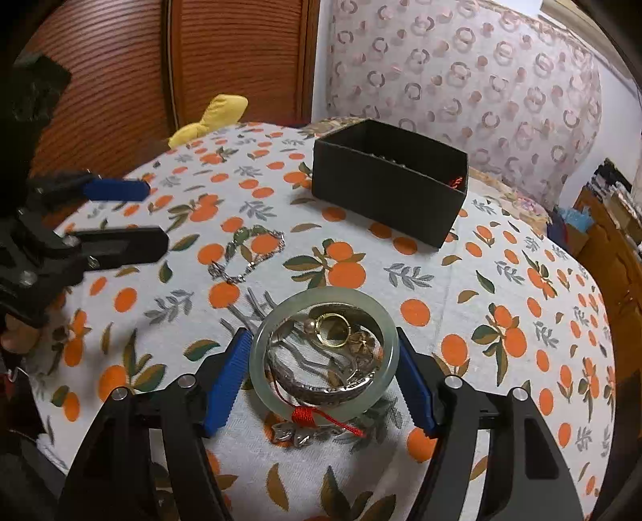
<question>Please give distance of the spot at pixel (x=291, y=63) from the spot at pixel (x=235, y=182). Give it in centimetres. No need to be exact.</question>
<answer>Around 111 centimetres.</answer>
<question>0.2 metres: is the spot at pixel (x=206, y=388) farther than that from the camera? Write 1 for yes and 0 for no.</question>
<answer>0</answer>
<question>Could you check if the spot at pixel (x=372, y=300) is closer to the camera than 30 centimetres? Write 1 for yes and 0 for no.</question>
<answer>1</answer>
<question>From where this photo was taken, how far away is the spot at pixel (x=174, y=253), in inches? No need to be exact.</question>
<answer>Depth: 7 inches.</answer>
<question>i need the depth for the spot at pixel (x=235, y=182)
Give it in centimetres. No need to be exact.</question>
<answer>Around 24 centimetres.</answer>
